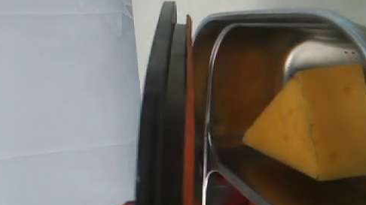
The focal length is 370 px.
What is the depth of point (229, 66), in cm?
23.4
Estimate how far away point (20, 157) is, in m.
0.638
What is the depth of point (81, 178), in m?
0.663
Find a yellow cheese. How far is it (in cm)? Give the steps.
Position in the image: (320, 126)
Edge pixels: (301, 71), (316, 179)
Size in the image = √((316 - 301)² + (179 - 71)²) = 109 px
Real size ≈ 4.9 cm
Distance = focal length × real size / size in the image = 370 × 4.9 / 109 = 16.6 cm
